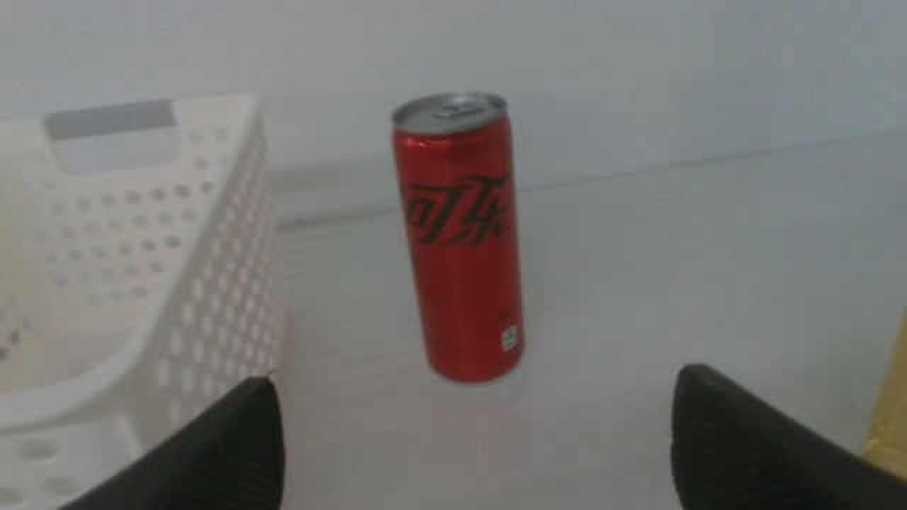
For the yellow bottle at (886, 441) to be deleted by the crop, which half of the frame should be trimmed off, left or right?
Right.
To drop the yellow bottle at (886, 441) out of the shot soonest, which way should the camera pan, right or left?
Left.
